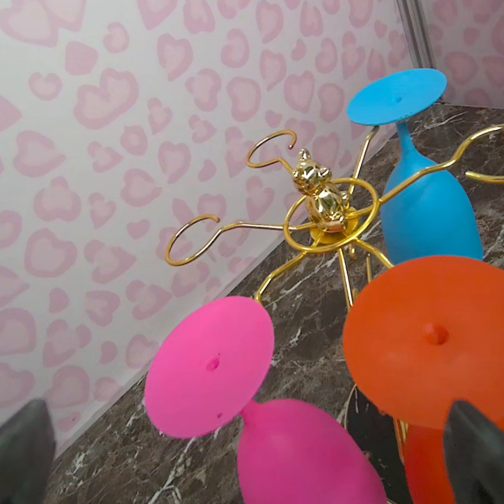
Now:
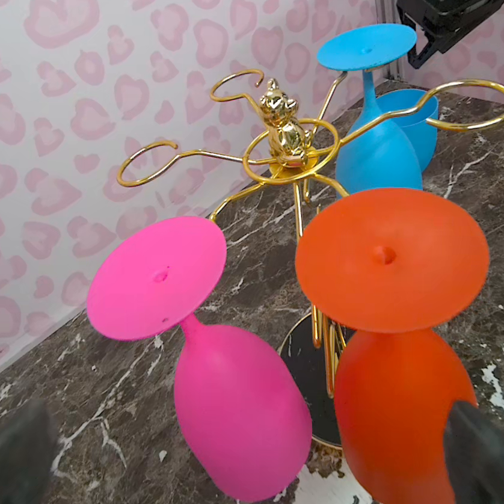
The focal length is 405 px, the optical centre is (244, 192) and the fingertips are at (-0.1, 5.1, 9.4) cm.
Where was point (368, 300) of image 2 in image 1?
[420, 391]
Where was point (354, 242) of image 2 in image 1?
[401, 323]
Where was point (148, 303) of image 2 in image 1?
[202, 395]
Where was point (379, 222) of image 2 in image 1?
[427, 297]
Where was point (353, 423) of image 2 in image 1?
out of view
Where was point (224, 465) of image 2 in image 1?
out of view
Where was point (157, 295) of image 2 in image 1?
[210, 386]
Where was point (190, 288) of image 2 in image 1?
[242, 377]
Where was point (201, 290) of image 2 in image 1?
[253, 379]
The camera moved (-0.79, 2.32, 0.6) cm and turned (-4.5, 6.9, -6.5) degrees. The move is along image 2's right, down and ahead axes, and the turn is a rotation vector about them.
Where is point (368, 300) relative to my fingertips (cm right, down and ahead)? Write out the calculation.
In image 1: (420, 391)
Lens distortion: small, but non-square pixels can throw off triangulation
Estimated depth ≈ 15.6 cm
Right of the camera ≈ 4.8 cm
Down from the camera ≈ 3.9 cm
From the fingertips = (right, down, depth) - fingertips = (4.8, 3.9, 15.6) - (-0.1, 5.1, 9.4) = (4.9, -1.2, 6.2) cm
Would closing now pinch that exact spot? no
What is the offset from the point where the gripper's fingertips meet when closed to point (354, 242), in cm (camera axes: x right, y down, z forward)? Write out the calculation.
In image 1: (401, 323)
Lens distortion: small, but non-square pixels can throw off triangulation
Estimated depth ≈ 17.8 cm
Right of the camera = (x - centre x) * depth / focal length = (354 - 244) * 17.8 / 405 = 4.8 cm
Down from the camera = (y - centre y) * depth / focal length = (242 - 192) * 17.8 / 405 = 2.2 cm
From the fingertips = (right, down, depth) - fingertips = (4.8, 2.2, 17.8) - (-0.1, 5.1, 9.4) = (4.9, -2.9, 8.4) cm
Would closing now pinch that exact spot? no
